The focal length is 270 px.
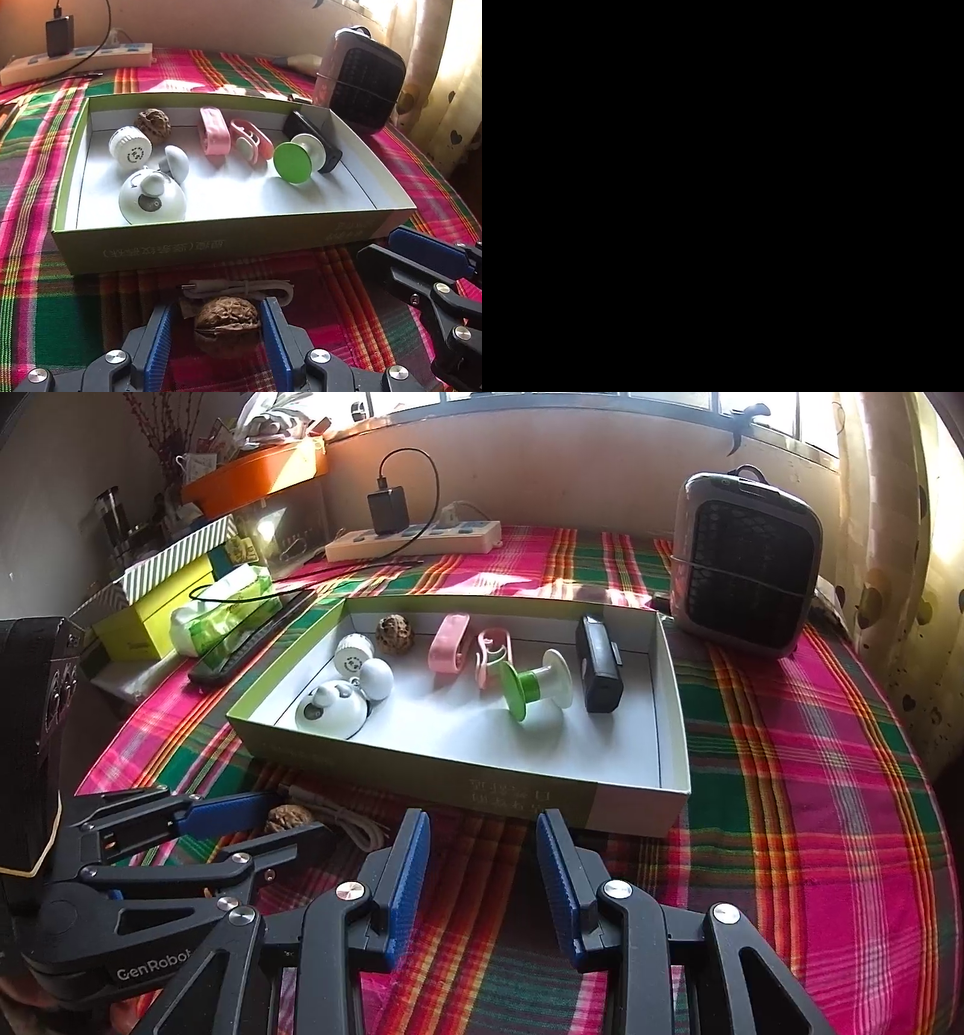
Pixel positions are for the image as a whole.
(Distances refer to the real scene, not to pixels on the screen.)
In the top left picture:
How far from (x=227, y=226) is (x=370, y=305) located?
11.0cm

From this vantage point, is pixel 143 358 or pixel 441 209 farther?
pixel 441 209

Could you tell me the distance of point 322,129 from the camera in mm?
285

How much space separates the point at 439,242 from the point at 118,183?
0.205m

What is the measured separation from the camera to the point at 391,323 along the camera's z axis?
14.3 centimetres

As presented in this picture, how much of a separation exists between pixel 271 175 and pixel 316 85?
0.587 ft

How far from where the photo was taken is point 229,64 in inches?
17.40

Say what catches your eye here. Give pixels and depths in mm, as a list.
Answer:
- shallow green cardboard box [217, 240]: 127 mm
- wrinkled brown walnut [226, 319]: 103 mm

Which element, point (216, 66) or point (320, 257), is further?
point (216, 66)

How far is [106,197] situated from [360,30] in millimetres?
379

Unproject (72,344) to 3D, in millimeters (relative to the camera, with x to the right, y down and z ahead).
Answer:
(-77, 66, 92)

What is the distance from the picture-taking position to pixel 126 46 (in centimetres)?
35.6

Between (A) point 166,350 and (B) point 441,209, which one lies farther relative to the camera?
(B) point 441,209

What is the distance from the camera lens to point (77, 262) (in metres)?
0.109

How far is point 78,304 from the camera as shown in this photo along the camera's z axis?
10.7 centimetres

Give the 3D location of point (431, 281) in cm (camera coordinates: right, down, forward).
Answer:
(8.4, 3.3, 9.1)

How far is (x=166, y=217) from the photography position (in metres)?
0.139

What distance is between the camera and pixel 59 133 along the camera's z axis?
198 mm
